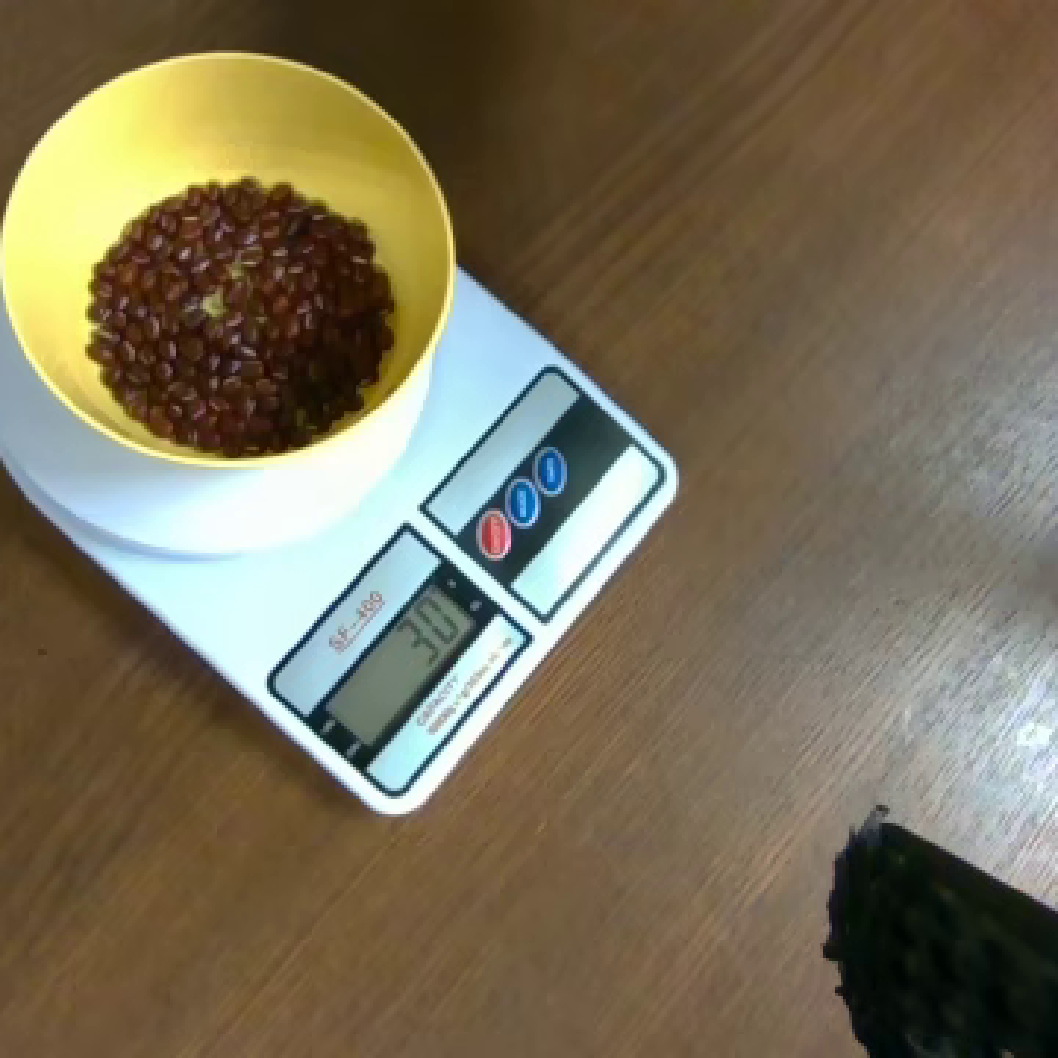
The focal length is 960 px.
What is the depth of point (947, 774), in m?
0.33
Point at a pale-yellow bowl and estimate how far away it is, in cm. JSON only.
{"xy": [224, 116], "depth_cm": 28.2}
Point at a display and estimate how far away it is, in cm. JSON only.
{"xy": [427, 633], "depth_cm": 30.5}
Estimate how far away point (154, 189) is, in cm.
29.2
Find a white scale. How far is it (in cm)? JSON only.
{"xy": [377, 586], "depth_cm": 30.3}
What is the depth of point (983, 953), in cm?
7.6
